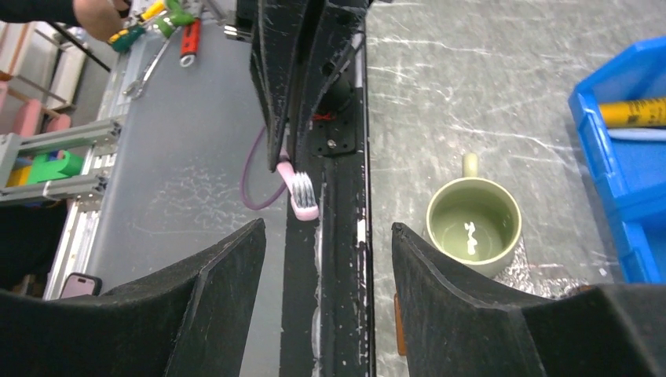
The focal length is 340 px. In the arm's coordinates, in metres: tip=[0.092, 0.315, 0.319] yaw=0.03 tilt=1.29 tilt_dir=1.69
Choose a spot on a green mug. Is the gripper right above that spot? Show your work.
Green mug: at (473, 217)
Where the gripper would land: (409, 295)
Gap right in the picture ~ 0.086 m
Gap up in the picture ~ 0.088 m
Picture right, in the arm's axes = (cos(yaw), sin(yaw)) = (cos(0.03), sin(0.03)) = (1.000, 0.030)
Picture up, in the arm's axes = (-sin(yaw), cos(yaw)) = (-0.030, 1.000)
Move = gap right * picture right + gap up * picture up = 0.086 * (1.000, 0.030) + 0.088 * (-0.030, 1.000) = (0.083, 0.091) m
New position = tip + move = (0.092, 0.315) + (0.083, 0.091) = (0.175, 0.406) m
Distance to move = sqrt(0.083**2 + 0.091**2) = 0.123 m
Lined up (within 0.02 m)? 0.123 >= 0.02, so no
